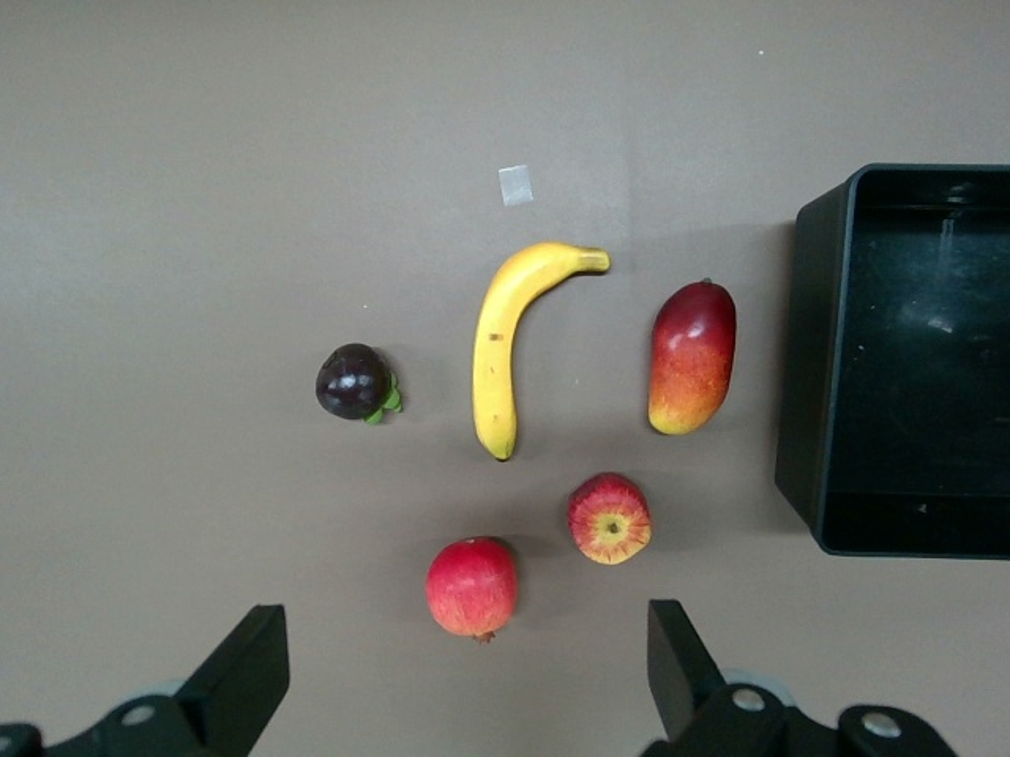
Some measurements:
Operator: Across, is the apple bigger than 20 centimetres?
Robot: No
